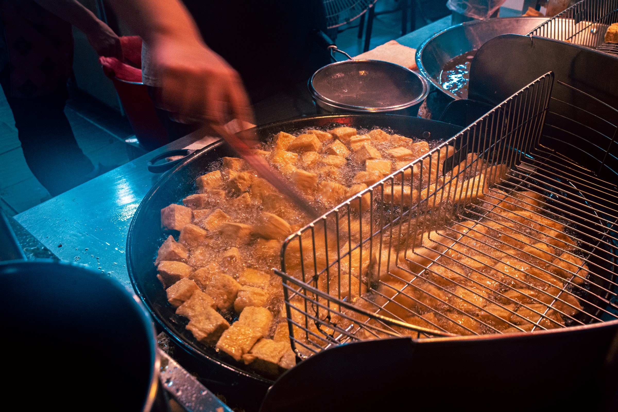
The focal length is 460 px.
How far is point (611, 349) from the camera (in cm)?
30.9
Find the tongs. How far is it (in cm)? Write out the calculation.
Location: (266, 168)
Edges: (211, 124), (317, 217)
Span in the image = √((317 - 211)² + (217 - 124)²) = 141 px
Actual span ≈ 19.4 cm
Distance = focal length × actual span / span in the image = 460 × 19.4 / 141 = 63.3 cm
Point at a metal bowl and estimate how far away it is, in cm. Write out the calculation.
Location: (466, 43)
Edges: (417, 65), (544, 17)
Span in the image = √((544 - 417)² + (65 - 17)²) = 136 px
Actual span ≈ 37.7 cm
Distance = focal length × actual span / span in the image = 460 × 37.7 / 136 = 127.5 cm
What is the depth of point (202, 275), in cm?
63.3
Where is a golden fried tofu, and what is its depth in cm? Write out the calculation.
Location: (238, 340)
Edges: (217, 348), (259, 332)
Span in the image = √((259 - 217)² + (348 - 332)²) = 45 px
Actual span ≈ 5.2 cm
Distance = focal length × actual span / span in the image = 460 × 5.2 / 45 = 53.2 cm
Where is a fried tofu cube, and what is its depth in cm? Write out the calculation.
Location: (266, 356)
Edges: (245, 364), (289, 345)
Span in the image = √((289 - 245)² + (364 - 345)²) = 48 px
Actual span ≈ 5.4 cm
Distance = focal length × actual span / span in the image = 460 × 5.4 / 48 = 51.8 cm
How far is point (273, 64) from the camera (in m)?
1.273
